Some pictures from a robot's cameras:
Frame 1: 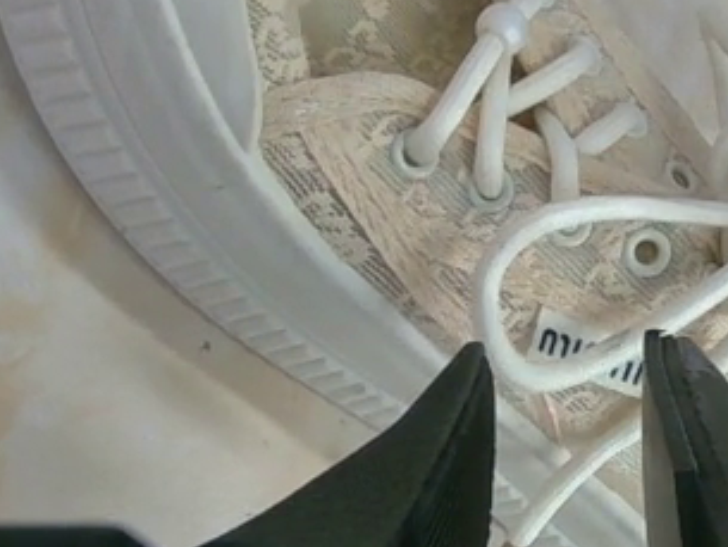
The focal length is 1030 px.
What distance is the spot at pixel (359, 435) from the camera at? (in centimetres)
23.2cm

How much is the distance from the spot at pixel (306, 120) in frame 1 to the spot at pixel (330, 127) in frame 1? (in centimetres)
0.4cm

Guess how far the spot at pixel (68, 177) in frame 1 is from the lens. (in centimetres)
20.3cm

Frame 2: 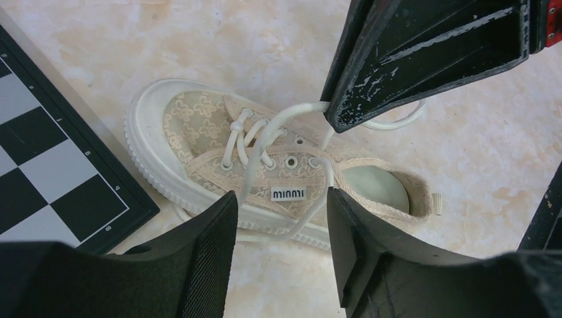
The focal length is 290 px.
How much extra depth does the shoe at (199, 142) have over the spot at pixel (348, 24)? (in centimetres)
9.3cm

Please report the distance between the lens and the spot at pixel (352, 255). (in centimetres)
10.6cm

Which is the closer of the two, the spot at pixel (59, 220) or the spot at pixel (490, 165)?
The spot at pixel (59, 220)

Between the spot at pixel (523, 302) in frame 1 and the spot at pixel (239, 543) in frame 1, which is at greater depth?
The spot at pixel (523, 302) in frame 1

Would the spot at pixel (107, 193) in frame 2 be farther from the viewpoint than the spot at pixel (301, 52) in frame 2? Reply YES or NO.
NO

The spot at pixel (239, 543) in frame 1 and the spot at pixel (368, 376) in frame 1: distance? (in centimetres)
12.3cm

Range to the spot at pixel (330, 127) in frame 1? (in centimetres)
17.5cm

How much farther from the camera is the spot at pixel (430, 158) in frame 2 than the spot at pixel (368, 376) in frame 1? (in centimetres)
11.5cm

